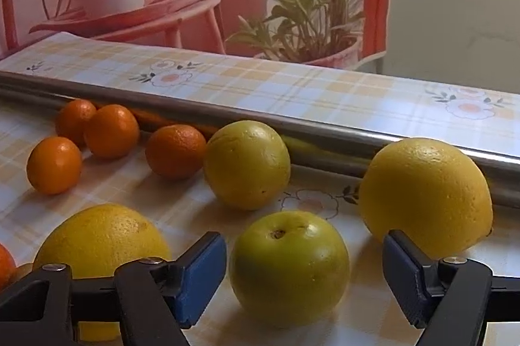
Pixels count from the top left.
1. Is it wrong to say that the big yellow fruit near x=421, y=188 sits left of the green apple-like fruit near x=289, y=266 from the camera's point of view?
yes
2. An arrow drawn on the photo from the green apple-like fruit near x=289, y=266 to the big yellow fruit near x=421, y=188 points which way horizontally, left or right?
right
